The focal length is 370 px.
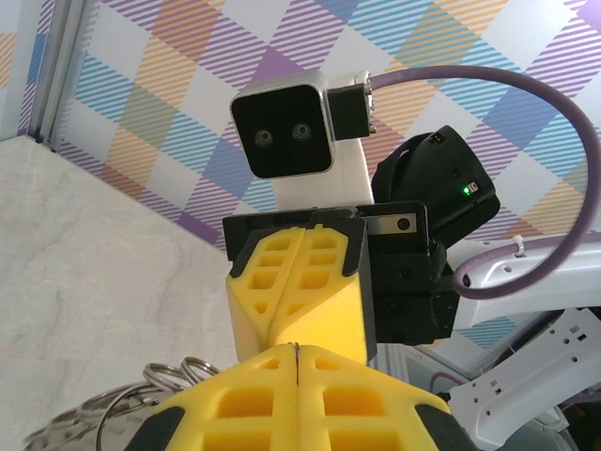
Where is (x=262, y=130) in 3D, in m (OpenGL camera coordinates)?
(-0.015, 0.044, -0.170)

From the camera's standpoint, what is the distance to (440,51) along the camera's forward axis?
0.554 meters

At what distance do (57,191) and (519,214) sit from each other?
2.559ft

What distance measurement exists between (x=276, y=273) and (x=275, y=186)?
0.243 feet

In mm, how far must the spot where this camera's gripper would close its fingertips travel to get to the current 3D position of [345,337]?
30

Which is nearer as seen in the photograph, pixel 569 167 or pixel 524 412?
pixel 524 412

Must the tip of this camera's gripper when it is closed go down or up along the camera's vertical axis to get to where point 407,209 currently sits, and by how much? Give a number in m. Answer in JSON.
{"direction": "up", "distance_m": 0.044}

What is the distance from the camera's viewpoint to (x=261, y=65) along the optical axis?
599 millimetres

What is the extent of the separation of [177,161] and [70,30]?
261 millimetres

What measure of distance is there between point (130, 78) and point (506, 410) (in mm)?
738

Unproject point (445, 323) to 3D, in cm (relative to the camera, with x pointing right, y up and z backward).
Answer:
(11.6, -7.4, -28.2)

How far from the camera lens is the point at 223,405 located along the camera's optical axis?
6.9cm

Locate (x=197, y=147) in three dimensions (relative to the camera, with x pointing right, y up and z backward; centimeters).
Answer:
(-17.9, 14.5, -67.8)

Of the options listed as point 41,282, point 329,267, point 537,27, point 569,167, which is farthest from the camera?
point 569,167

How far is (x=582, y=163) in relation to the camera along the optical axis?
1.971 feet

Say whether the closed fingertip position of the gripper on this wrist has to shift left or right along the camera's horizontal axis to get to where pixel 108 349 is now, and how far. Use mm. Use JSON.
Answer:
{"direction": "left", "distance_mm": 220}

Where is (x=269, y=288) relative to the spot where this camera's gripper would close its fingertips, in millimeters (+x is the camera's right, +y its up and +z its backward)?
(-10, 14, -34)

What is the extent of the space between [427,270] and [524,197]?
0.580 meters

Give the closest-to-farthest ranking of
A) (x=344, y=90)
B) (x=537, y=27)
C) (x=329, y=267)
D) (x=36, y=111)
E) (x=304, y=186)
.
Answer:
(x=329, y=267), (x=344, y=90), (x=304, y=186), (x=537, y=27), (x=36, y=111)

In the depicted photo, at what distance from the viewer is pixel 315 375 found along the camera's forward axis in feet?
0.242

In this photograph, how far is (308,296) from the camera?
0.386 feet

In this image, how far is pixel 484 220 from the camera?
25.0 centimetres

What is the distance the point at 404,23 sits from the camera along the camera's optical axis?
54.4cm

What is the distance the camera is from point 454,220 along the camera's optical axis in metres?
0.243

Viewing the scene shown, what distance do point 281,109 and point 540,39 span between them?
56.1 centimetres

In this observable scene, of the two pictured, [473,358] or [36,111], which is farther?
[473,358]

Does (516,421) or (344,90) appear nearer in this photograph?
(344,90)
